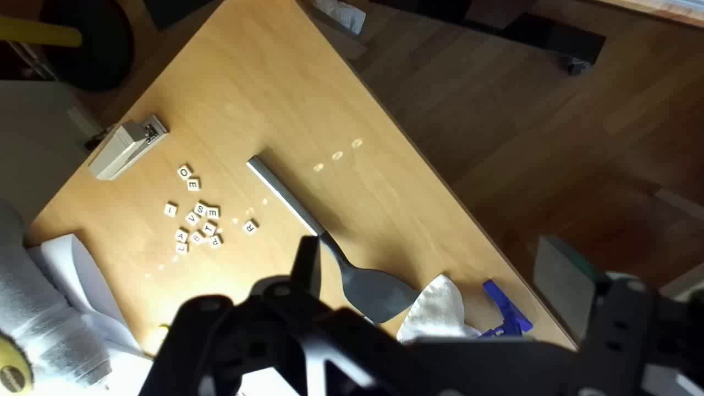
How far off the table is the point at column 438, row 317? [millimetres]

37 mm

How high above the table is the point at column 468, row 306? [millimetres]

0 mm

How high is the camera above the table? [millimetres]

580 mm

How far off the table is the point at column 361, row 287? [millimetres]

33 mm

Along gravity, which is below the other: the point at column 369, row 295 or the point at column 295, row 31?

The point at column 295, row 31

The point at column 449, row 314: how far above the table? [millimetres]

36 mm

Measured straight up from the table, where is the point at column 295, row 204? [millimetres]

19 mm

